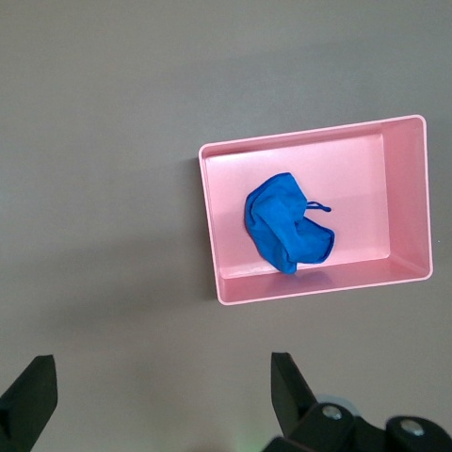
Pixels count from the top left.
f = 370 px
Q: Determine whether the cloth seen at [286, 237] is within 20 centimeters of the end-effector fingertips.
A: no
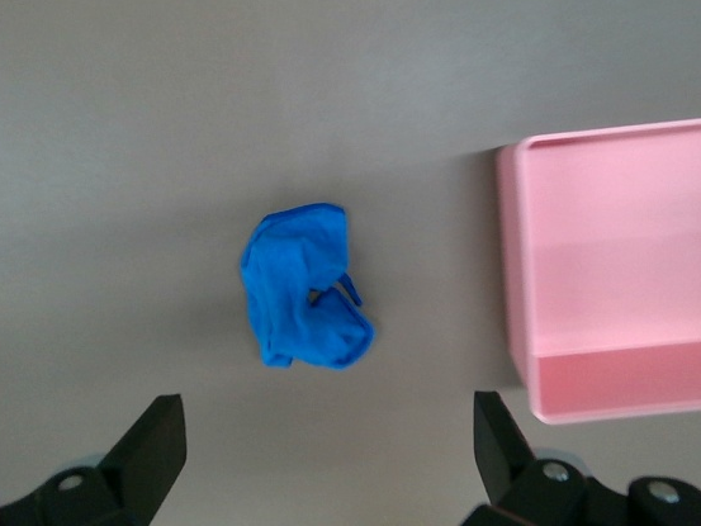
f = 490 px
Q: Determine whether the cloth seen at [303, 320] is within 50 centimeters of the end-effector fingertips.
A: yes
